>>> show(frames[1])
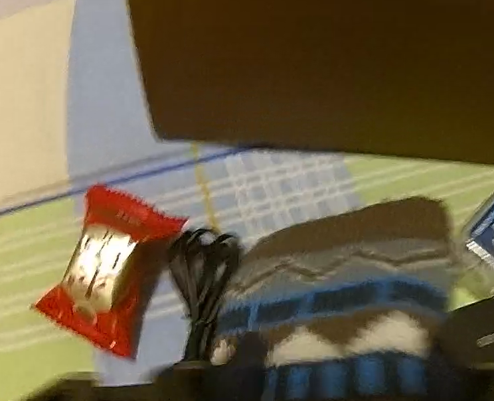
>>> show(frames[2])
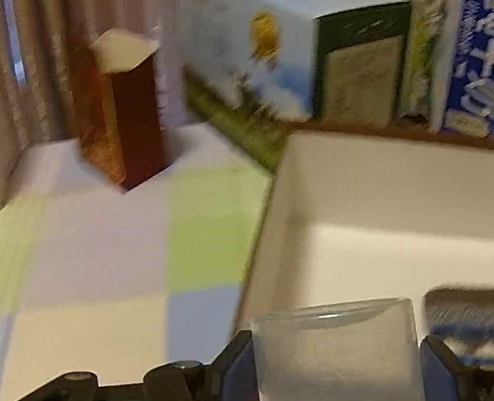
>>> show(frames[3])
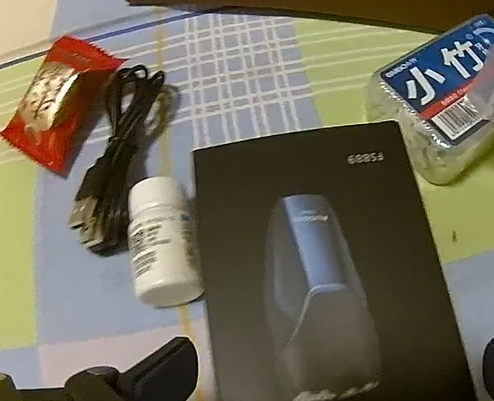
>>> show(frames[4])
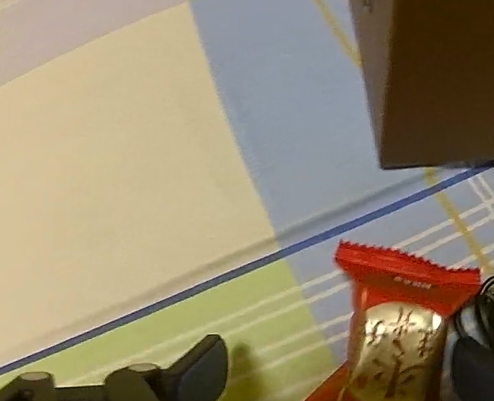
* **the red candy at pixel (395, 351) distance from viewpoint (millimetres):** 141
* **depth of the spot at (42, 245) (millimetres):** 213
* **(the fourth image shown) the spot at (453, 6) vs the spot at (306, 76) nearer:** spot at (453, 6)
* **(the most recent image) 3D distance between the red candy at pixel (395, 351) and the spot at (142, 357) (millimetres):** 95
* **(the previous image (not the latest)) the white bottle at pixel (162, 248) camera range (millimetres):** 184
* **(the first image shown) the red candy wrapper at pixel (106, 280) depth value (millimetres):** 197
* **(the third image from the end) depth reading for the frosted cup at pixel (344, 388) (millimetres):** 132
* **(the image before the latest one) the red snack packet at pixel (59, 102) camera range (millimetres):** 227
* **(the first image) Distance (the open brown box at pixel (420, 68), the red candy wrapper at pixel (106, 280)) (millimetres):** 158
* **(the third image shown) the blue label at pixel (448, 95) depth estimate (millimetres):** 196
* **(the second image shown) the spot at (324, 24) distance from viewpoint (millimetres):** 391
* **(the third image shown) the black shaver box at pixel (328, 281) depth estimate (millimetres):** 151
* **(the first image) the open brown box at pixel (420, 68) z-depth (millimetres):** 197
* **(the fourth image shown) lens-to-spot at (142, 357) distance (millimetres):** 180
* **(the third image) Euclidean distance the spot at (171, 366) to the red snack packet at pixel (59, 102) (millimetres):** 155
